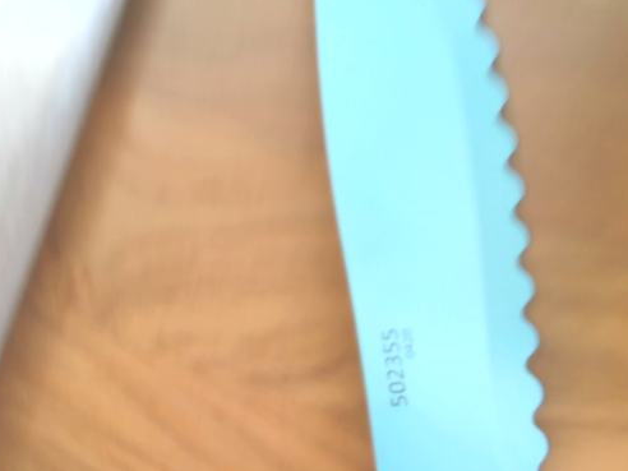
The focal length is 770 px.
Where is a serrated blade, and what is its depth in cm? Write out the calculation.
Pixel: (441, 290)
Opposite edges: (353, 311), (532, 290)
Size in pixels = √((532 - 353)² + (311 - 290)²) = 180 px
True size ≈ 3.7 cm
Distance = focal length · true size / size in pixels = 770 · 3.7 / 180 = 15.8 cm
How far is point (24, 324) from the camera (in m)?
0.169
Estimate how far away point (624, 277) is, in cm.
16.4
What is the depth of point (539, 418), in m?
0.163
